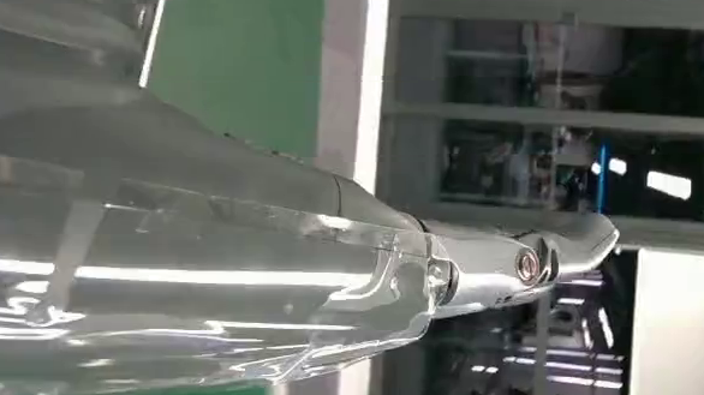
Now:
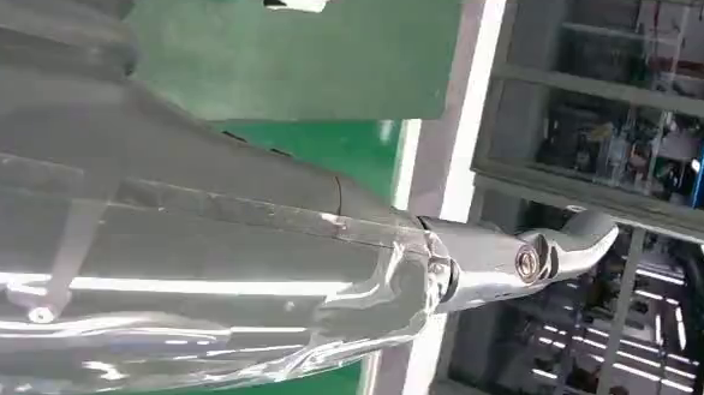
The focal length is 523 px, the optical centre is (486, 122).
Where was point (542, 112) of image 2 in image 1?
[439, 141]
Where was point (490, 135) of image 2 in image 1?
[391, 171]
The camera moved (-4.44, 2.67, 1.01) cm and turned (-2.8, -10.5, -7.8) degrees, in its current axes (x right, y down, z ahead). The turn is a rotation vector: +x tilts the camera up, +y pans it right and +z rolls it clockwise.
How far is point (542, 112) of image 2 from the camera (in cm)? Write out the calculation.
Match in image 1: (439, 141)
Lens distortion: small
Without the rotation = (439, 141) rotated by (2.8, 10.5, 7.8) degrees = (534, 115)
Shift in x = 534 - 542 = -8 px, too small to triangulate
Estimated depth: about 319.5 cm
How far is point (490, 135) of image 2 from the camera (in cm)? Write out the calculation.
Match in image 1: (391, 171)
Lens distortion: small
Without the rotation = (391, 171) rotated by (2.8, 10.5, 7.8) degrees = (484, 138)
Shift in x = 484 - 490 = -6 px, too small to triangulate
Estimated depth: about 326.4 cm
